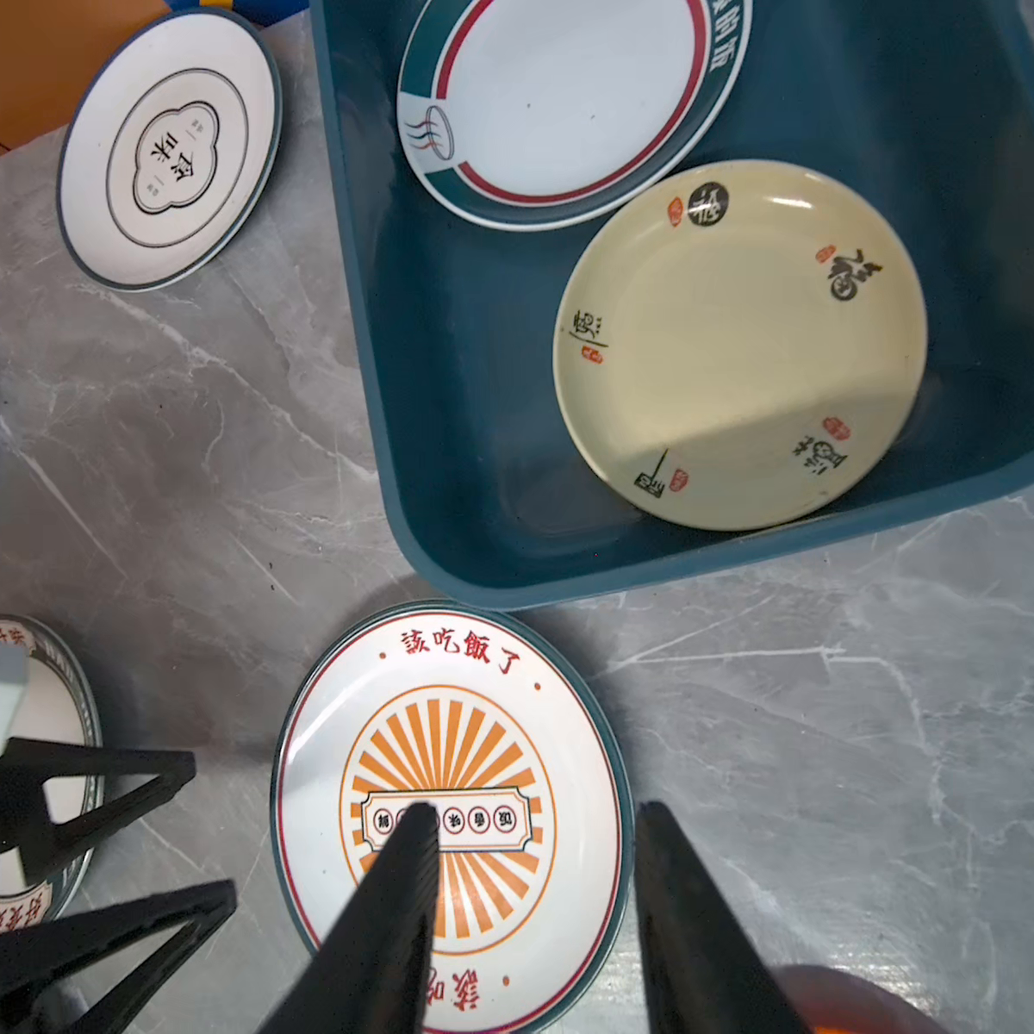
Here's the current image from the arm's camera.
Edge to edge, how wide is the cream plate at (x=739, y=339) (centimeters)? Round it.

15cm

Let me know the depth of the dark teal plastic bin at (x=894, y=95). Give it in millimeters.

245mm

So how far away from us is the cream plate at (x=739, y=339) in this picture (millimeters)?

263mm

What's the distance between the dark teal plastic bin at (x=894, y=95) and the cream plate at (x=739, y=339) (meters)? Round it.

0.11m

